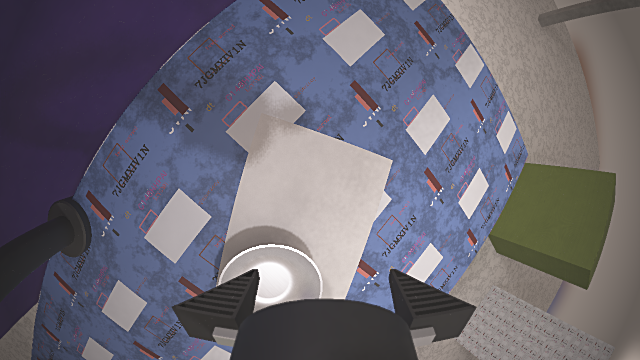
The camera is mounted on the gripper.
Along the camera's viewing axis, the bowl near x=277, y=274 is 13.3 in out.
The z-distance from the camera to the surface at x=548, y=136 is 62.2 in.
Looking through the camera, the surface at x=413, y=131 is about 15.0 in away.
Between the surface at x=294, y=289 and the surface at x=522, y=310, the nearer to the camera turns out to be the surface at x=294, y=289.
